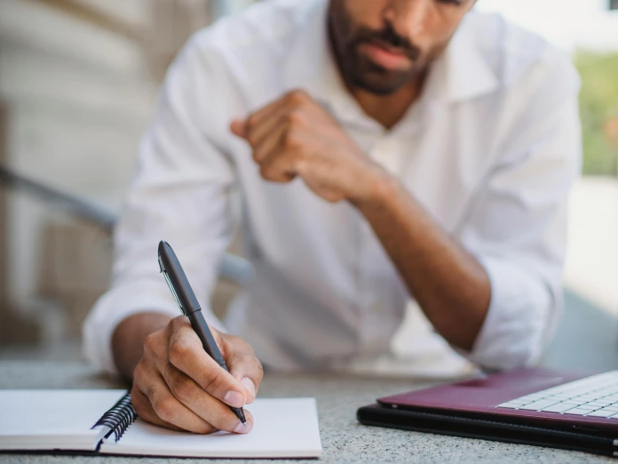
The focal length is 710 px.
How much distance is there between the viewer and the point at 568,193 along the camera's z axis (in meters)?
1.27

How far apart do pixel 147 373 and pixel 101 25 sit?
2763mm

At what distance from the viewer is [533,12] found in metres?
2.16

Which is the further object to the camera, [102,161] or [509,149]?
[102,161]

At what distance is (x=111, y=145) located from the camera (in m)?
3.23

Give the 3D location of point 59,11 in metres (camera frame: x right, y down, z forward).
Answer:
(-1.07, -0.95, 3.07)

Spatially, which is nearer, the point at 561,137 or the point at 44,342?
the point at 561,137

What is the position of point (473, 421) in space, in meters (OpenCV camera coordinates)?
(0.16, 0.18, 0.68)

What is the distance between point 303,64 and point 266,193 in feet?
0.85

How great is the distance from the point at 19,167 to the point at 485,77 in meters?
2.51

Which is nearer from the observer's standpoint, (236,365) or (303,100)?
(236,365)

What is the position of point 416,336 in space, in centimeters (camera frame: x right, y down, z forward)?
(22, 22, 146)

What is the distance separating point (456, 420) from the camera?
690mm

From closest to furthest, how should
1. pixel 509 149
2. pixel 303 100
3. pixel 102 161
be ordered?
pixel 303 100
pixel 509 149
pixel 102 161

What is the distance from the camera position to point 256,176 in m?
1.38

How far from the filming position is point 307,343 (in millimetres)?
1444

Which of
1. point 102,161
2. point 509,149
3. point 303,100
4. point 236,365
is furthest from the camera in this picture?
point 102,161

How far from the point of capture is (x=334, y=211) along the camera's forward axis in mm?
1363

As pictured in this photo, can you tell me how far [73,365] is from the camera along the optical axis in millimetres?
1164

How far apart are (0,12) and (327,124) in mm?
2620

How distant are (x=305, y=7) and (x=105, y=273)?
2135mm

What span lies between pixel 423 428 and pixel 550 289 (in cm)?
58

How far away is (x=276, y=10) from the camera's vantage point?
1.45 metres
